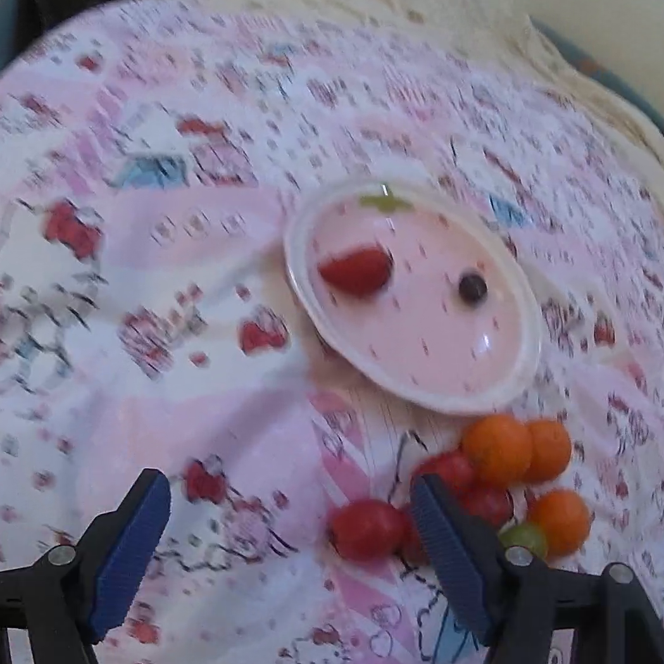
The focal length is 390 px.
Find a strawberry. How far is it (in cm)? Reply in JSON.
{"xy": [358, 272], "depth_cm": 23.5}
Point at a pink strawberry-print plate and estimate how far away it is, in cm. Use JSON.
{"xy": [446, 355], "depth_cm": 24.9}
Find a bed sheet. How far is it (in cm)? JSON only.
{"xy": [77, 309], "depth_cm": 19.6}
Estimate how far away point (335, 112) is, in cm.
34.6
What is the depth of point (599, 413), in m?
0.230
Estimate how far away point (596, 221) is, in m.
0.359
